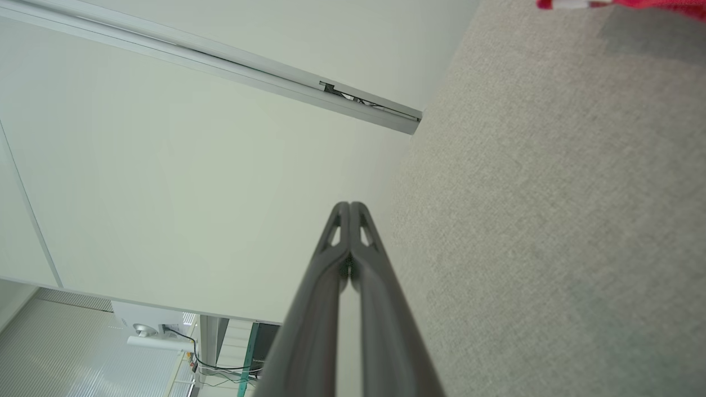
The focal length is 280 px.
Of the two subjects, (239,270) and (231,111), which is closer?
(231,111)

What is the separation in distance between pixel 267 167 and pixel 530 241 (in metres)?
0.682

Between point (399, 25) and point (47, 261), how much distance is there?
1322mm

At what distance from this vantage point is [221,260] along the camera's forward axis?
941 millimetres

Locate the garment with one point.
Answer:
(630, 3)

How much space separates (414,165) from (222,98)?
51.6 cm

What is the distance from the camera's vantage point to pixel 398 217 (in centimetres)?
35.6

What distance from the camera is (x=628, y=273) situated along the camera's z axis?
0.377ft

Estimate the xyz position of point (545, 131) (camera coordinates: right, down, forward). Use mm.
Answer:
(120, -42, 170)

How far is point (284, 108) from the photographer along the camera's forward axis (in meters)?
0.658

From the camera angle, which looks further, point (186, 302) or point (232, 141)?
point (186, 302)

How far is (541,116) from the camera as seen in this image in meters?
0.176

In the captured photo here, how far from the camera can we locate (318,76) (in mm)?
619

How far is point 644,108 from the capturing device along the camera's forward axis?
0.397ft

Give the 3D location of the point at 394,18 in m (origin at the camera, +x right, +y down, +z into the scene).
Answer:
(0.085, -0.367, 0.555)

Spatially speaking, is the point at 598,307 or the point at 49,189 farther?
the point at 49,189

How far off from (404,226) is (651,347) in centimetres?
23.6

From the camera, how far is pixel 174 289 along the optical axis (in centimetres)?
101.9
